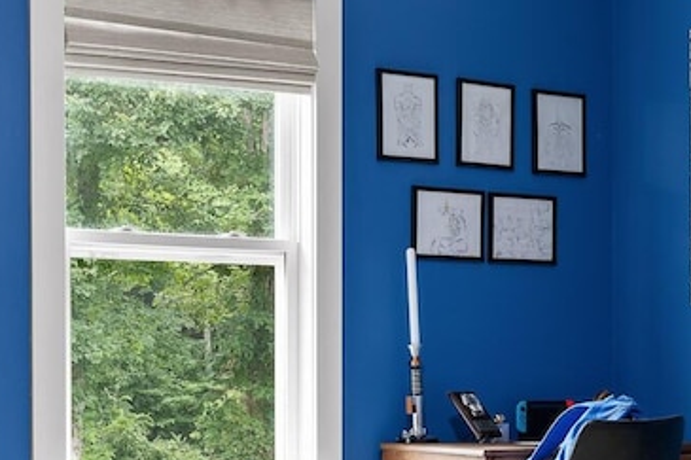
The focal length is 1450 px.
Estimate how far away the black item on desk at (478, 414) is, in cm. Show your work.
Edge pixels: (461, 391), (491, 443)
True span: about 18.9 cm
Apparent span = sqrt((491 - 461)^2 + (443 - 391)^2) = 60 px
Distance = focal length * true span / apparent span = 1450 * 18.9 / 60 = 456.7 cm
